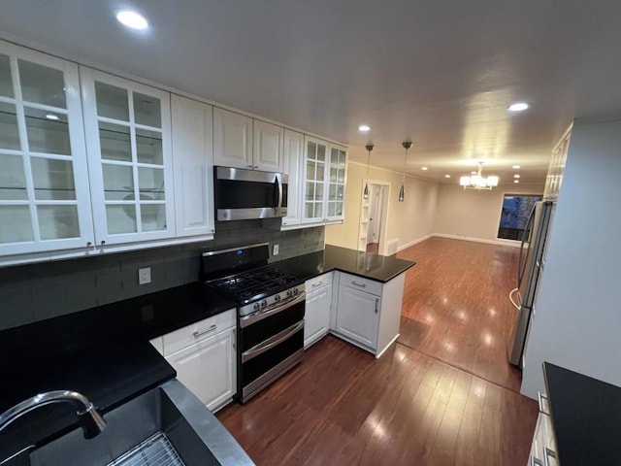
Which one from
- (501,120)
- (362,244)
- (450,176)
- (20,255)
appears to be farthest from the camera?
(450,176)

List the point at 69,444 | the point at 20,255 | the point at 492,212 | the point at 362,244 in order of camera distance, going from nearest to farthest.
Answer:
the point at 69,444 < the point at 20,255 < the point at 362,244 < the point at 492,212

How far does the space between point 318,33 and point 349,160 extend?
12.8 ft

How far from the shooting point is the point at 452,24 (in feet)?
3.06

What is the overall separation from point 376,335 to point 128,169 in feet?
8.50

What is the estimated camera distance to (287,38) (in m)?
1.07

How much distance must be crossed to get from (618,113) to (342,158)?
229 centimetres

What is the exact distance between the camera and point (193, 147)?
73.0 inches

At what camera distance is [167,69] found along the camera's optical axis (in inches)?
55.9

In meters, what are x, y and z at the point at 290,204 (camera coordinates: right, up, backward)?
(-0.20, 0.29, -2.65)

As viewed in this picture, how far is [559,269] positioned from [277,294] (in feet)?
7.46

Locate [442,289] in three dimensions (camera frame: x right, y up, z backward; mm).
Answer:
(2424, -1039, -4805)

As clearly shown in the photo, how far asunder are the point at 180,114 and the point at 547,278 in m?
3.07

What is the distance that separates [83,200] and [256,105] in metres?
1.25

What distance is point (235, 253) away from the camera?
2.46 meters

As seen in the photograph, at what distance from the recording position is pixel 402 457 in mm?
1759

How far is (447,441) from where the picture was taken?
189 cm

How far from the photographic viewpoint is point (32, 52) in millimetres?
1205

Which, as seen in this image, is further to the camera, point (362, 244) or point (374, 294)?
point (362, 244)

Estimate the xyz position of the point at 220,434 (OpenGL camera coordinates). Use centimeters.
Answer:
(-31, -70, -92)

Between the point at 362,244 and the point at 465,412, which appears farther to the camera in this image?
the point at 362,244

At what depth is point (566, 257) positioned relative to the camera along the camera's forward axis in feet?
6.77

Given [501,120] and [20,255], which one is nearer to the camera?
[20,255]
